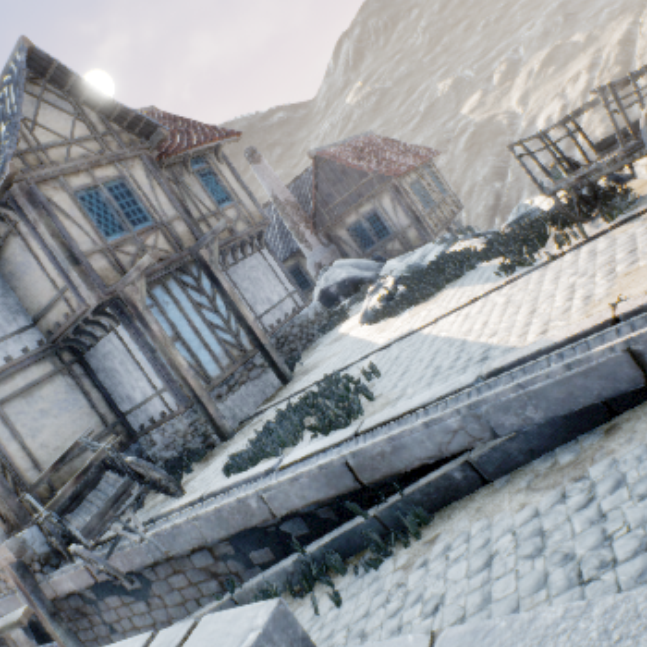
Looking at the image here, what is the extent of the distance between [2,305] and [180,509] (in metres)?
7.02

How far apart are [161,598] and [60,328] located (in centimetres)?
620

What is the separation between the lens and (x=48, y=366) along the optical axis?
12.9 metres

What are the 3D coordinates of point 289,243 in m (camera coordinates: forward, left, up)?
(28.89, 1.80, 3.97)

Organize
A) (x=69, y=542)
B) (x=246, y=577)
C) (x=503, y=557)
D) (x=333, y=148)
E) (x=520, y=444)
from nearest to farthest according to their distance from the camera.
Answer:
(x=503, y=557) → (x=520, y=444) → (x=246, y=577) → (x=69, y=542) → (x=333, y=148)

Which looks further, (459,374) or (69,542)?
(69,542)

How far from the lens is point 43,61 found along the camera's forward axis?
1296 centimetres

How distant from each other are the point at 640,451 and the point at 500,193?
52217mm

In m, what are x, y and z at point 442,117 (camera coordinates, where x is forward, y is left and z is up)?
(77.56, -14.82, 26.52)

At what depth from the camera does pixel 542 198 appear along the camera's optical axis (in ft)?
44.9

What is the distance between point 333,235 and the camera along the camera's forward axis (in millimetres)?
27103

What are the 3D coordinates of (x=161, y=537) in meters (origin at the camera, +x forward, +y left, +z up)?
(8.86, 2.50, -3.24)

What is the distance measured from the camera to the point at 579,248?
9.35 m

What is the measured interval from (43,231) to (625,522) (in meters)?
11.3

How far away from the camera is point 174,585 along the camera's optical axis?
959cm

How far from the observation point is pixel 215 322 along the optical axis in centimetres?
1435

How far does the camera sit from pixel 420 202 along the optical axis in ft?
85.9

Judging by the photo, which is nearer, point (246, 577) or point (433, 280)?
point (246, 577)

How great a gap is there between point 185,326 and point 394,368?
19.8ft

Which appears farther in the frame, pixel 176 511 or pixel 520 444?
pixel 176 511

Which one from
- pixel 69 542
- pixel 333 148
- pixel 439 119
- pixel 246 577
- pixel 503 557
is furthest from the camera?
pixel 439 119

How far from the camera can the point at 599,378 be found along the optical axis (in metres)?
5.50

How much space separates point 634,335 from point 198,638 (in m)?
4.15
